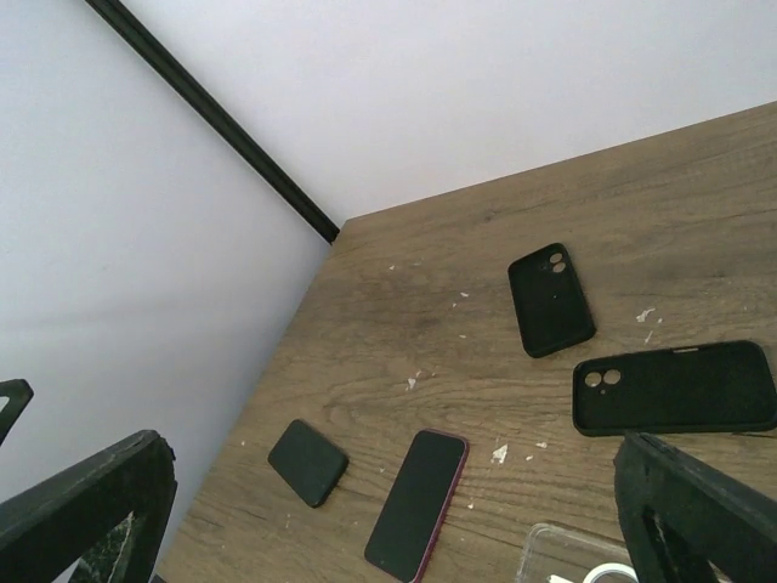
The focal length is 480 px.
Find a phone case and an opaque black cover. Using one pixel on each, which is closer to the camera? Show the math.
Phone case: at (710, 388), depth ≈ 38.6 cm
Opaque black cover: at (311, 464), depth ≈ 60.9 cm
Comparison: 38.6 < 60.9
Answer: phone case
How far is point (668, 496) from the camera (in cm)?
7.7
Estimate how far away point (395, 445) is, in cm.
55.7
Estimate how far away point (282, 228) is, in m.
0.981
